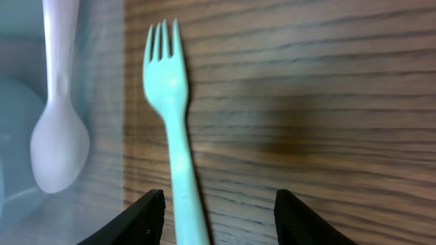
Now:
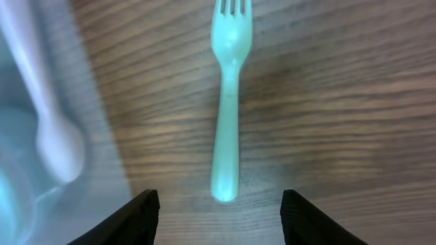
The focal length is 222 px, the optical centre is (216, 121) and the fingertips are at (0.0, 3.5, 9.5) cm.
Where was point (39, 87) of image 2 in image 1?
[58, 68]
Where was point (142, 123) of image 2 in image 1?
[163, 144]
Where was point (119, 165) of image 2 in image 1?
[122, 186]
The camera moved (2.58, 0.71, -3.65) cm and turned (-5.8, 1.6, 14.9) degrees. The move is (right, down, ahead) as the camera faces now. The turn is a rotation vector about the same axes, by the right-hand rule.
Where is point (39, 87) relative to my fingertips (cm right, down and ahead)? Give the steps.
Match in image 1: (58, 68)
Lens distortion: small
With the camera's turn undone = (58, 68) rotated by (5.8, -1.6, -14.9) degrees = (33, 88)
Disparity in x = 33 - 39 = -6 px, too small to triangulate
Estimated depth ≈ 18.1 cm
Right of the camera ≈ -14.6 cm
Down from the camera ≈ -2.8 cm
Offset = (right, down, depth) - fingertips = (-14.6, -2.8, 18.1) - (0.0, 3.5, 9.5) = (-14.6, -6.3, 8.6) cm
If I closed now, would that point be between the fingertips? no
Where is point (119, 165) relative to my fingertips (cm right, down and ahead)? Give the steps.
Match in image 1: (122, 186)
Lens distortion: small
With the camera's turn undone = (122, 186) rotated by (5.8, -1.6, -14.9) degrees = (134, 185)
Disparity in y = 185 - 165 = 20 px
Pixels from centre = 185 - 121 = 64 px
Depth = (focal length * move down - pixels from centre * move ahead) / disparity = (222 * 0.71 - 64 * (-3.65)) / 20 = (157.62 - (-233.6)) / 20 = 391.22 / 20 = 19.6 cm
Right of the camera = (x - centre x) * depth / focal length = (119 - 216) * 19.6 / 222 = -8.6 cm
Down from the camera = (y - centre y) * depth / focal length = (165 - 121) * 19.6 / 222 = 3.9 cm
Offset = (right, down, depth) - fingertips = (-8.6, 3.9, 19.6) - (0.0, 3.5, 9.5) = (-8.6, 0.4, 10.1) cm
If I closed now, would that point be between the fingertips? no
